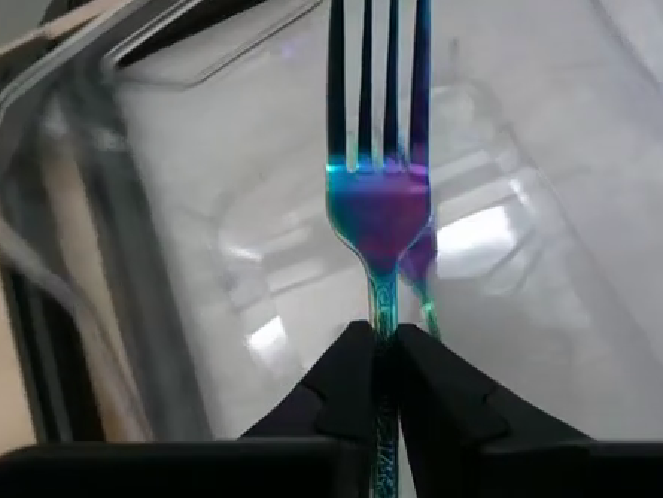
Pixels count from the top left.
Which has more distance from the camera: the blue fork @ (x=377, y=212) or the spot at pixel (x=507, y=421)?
Probably the blue fork @ (x=377, y=212).
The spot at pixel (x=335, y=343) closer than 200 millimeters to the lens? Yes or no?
Yes.
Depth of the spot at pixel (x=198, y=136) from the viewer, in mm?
I'd estimate 243 millimeters.
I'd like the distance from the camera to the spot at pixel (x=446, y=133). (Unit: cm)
That's 24 centimeters.
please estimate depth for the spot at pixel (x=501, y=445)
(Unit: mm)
Estimated at 55 millimeters.
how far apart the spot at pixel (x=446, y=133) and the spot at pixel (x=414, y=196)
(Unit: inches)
Around 6 inches, point to point.
